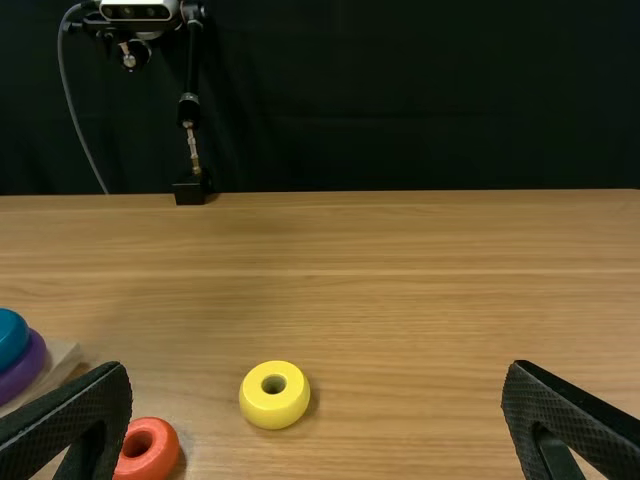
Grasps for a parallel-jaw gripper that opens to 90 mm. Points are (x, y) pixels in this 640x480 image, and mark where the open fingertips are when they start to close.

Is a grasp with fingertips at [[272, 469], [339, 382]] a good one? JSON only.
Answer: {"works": false, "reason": "slips"}

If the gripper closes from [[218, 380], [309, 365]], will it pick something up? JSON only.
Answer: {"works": false, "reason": "slips"}

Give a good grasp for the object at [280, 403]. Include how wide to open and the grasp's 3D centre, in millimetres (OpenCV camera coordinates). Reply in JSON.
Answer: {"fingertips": [[226, 411], [325, 393]], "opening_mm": 70, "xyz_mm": [-26, 113, 273]}

